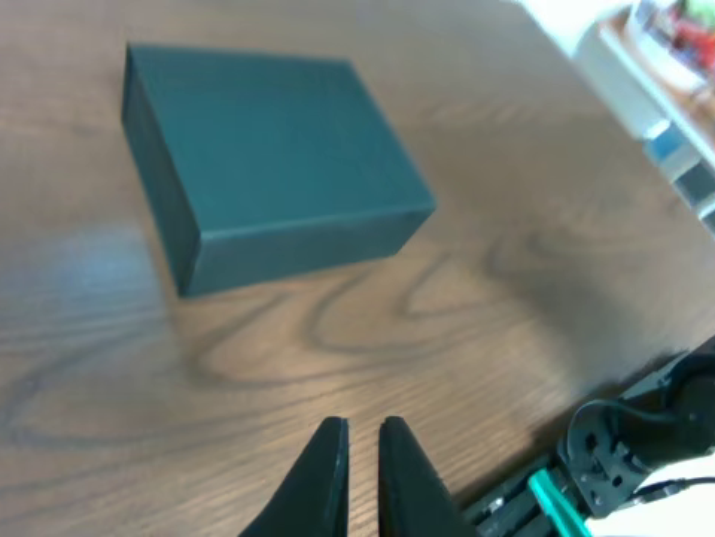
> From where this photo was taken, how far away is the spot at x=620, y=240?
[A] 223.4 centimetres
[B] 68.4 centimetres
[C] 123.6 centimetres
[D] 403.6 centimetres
B
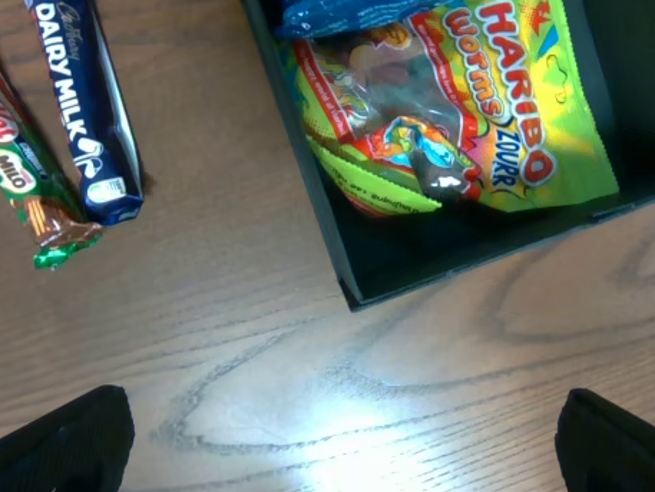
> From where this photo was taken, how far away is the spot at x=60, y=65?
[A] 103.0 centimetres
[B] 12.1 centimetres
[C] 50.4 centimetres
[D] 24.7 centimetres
D
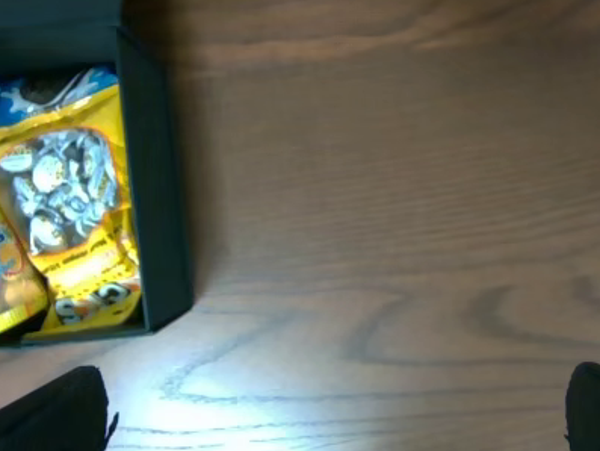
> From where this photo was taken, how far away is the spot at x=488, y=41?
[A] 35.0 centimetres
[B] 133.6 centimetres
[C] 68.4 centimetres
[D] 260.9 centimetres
A
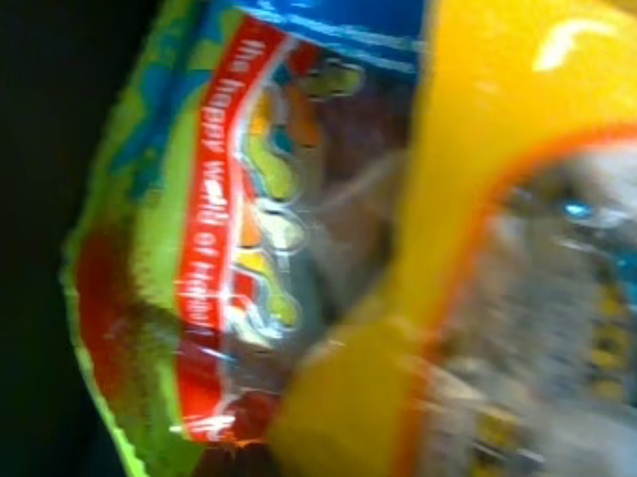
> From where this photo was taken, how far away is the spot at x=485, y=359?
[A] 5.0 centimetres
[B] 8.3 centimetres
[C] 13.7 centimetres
B
